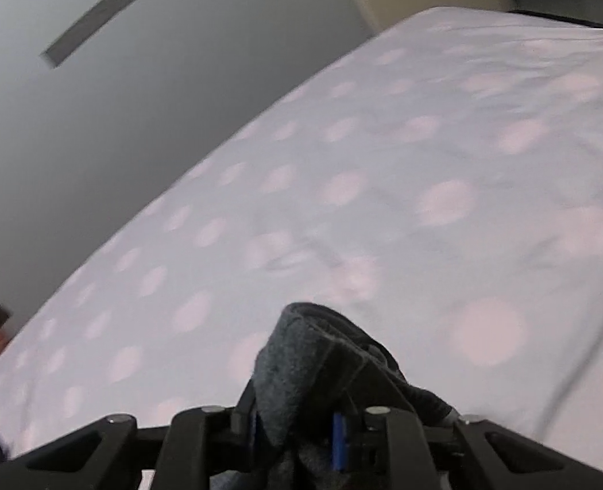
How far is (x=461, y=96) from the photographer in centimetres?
63.9

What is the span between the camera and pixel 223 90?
1685 mm

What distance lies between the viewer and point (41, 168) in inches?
62.64

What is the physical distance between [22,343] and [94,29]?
1.22 metres

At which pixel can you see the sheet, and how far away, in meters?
(420, 187), 0.546 meters

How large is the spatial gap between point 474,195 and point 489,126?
142 mm

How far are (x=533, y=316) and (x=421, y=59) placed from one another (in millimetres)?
644

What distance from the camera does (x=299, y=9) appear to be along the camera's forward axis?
1591mm

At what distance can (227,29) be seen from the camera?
1.57m

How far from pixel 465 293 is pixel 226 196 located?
0.55 metres

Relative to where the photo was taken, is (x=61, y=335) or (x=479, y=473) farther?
(x=61, y=335)

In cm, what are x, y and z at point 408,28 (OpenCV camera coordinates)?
(26.9, -55.4, 97.4)

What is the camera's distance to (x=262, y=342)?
1.677ft

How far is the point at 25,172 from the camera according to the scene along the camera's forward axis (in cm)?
157.4

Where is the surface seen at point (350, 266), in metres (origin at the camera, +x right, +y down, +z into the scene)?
(0.059, 0.026, 0.517)

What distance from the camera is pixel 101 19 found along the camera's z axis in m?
1.42

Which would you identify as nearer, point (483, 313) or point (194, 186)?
point (483, 313)

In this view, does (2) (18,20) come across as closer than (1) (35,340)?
No

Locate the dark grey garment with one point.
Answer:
(310,354)
